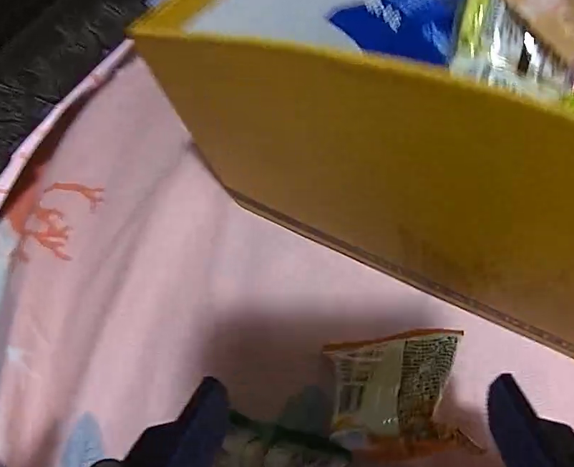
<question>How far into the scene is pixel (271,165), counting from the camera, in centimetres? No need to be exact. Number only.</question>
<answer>18</answer>
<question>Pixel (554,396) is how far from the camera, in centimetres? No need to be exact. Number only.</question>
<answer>14</answer>
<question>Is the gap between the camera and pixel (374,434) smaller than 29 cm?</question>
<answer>yep</answer>
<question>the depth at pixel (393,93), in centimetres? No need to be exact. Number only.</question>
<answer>10</answer>
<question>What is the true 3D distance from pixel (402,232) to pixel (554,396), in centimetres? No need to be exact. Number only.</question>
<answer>9</answer>
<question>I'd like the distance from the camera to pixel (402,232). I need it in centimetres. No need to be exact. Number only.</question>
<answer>15</answer>
